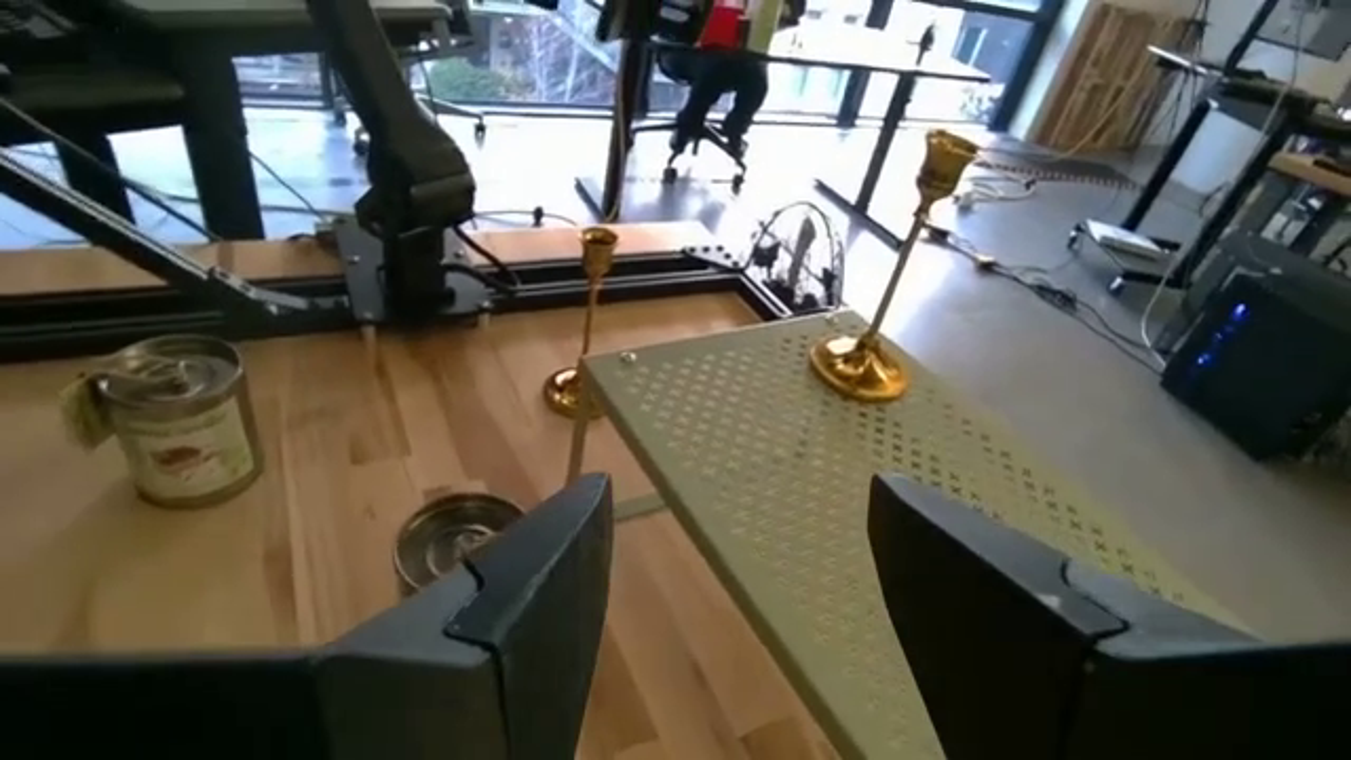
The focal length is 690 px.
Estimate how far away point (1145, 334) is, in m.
2.999
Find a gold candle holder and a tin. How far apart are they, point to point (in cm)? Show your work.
Gold candle holder: at (855, 366), depth ≈ 44.3 cm
Tin: at (172, 387), depth ≈ 42.7 cm
Gap across the image ≈ 43.5 cm
Depth gap = 44.3 - 42.7 = 1.6 cm
Straight-line distance = √(gap across the image² + depth gap²) = √(43.5² + 1.6²) = 43.5 cm
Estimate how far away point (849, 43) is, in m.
2.808
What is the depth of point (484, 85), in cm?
349.4
